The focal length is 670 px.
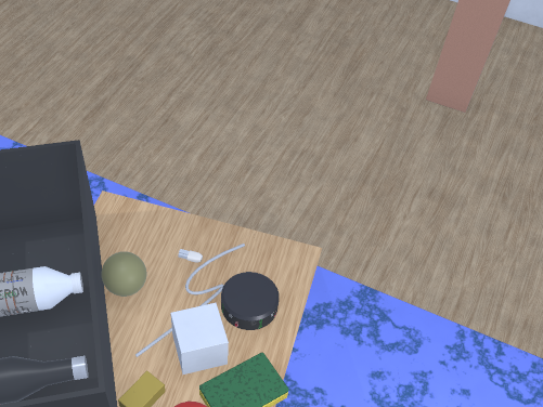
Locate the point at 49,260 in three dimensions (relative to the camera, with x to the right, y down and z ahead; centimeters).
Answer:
(-34.6, 8.8, 101.6)

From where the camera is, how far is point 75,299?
974 mm

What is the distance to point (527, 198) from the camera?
90.24 inches

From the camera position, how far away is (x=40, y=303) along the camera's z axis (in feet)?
3.024

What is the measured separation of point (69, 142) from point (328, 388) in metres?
0.507

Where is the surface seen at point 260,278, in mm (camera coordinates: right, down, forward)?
(-16, 111, 984)

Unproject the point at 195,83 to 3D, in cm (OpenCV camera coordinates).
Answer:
(-29.0, -45.5, 256.6)

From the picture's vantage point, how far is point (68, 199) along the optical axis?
1.034 metres

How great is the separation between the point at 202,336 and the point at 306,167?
1.484 m

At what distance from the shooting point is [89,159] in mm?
2273

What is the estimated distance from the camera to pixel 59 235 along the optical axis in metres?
1.049

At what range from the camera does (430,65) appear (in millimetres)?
2726

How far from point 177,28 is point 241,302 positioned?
6.731ft

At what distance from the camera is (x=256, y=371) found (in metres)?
0.896

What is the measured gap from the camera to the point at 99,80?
2544 millimetres
